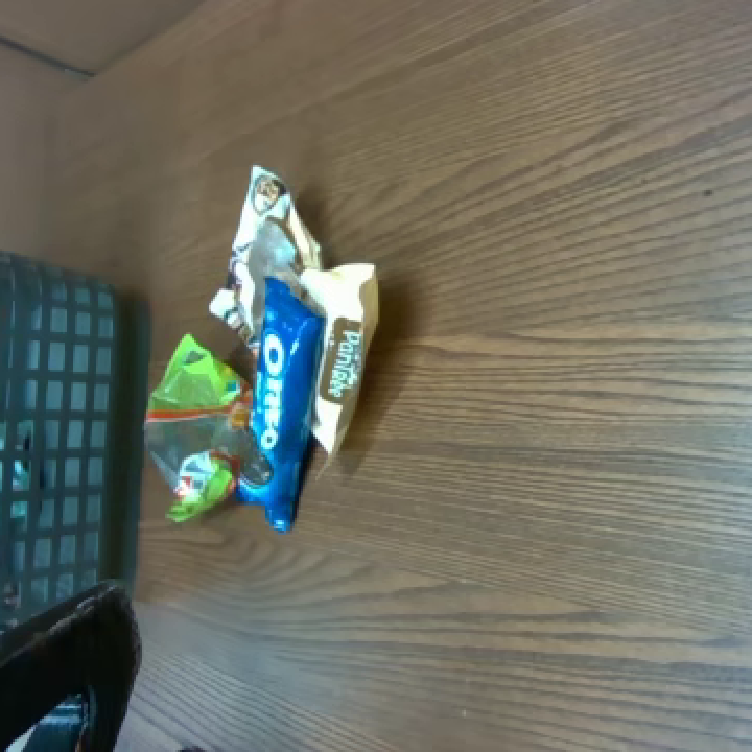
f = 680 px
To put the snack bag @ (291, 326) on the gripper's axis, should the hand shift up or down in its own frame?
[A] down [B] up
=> A
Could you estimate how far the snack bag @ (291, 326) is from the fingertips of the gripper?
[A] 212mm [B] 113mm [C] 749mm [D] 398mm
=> D
